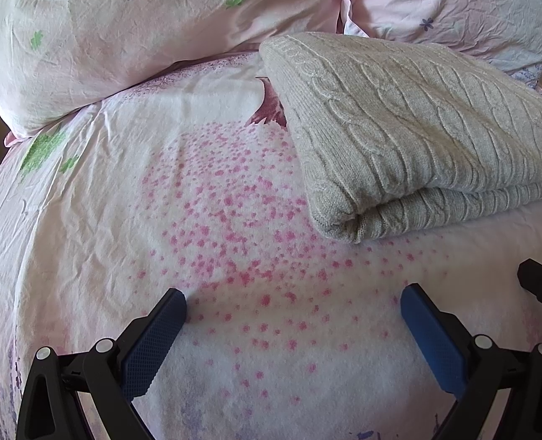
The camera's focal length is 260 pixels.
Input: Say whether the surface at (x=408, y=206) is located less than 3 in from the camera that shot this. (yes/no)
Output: no
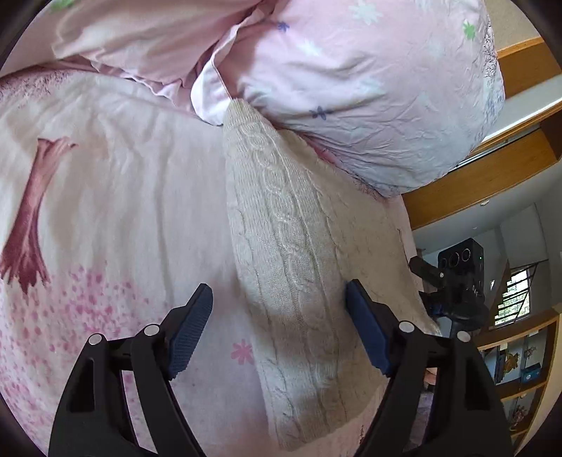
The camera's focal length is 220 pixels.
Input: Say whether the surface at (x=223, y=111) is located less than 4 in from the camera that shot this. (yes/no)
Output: no
